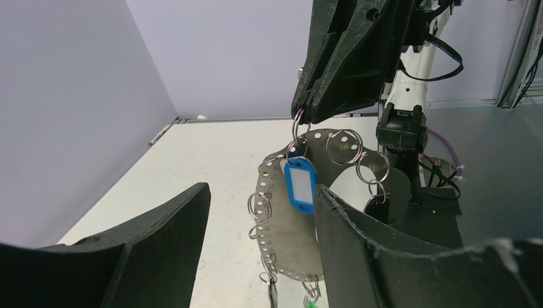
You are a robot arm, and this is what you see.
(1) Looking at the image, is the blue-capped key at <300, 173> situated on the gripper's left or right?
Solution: right
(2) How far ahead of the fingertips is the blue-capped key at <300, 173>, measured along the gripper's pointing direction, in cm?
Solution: 2.4 cm
